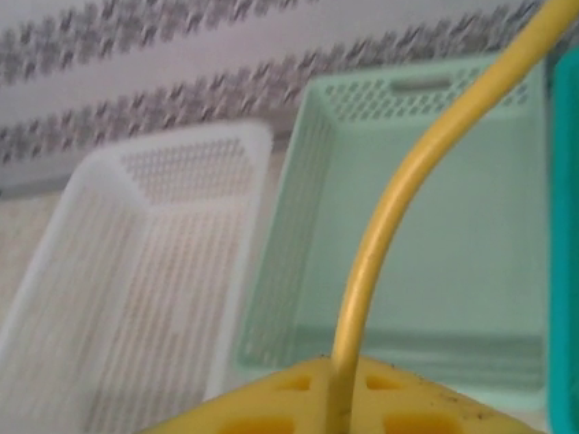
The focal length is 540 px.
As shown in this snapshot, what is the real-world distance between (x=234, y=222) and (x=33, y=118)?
1.120 ft

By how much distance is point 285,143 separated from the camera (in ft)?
2.274

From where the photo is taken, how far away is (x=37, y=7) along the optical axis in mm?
598

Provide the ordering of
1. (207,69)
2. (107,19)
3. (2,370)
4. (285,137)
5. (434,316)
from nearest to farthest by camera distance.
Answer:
1. (434,316)
2. (2,370)
3. (107,19)
4. (207,69)
5. (285,137)

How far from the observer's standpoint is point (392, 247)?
547 mm

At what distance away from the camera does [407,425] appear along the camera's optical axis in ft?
0.237

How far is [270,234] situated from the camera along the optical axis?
51.9cm

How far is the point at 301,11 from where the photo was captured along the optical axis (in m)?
0.554

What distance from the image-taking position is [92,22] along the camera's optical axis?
0.604 meters

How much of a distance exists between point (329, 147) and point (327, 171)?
32 millimetres

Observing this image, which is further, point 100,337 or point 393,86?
point 100,337

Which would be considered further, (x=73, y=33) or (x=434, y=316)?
(x=73, y=33)

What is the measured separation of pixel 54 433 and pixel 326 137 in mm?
423

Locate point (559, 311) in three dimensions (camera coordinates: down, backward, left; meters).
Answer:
(0.063, -0.348, -0.180)

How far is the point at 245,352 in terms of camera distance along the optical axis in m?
0.472

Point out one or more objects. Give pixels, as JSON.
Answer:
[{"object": "yellow cable", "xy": [446, 147]}]

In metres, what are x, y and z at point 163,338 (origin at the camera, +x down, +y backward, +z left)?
(0.130, -0.604, 0.134)

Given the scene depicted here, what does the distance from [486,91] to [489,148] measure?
0.531 m
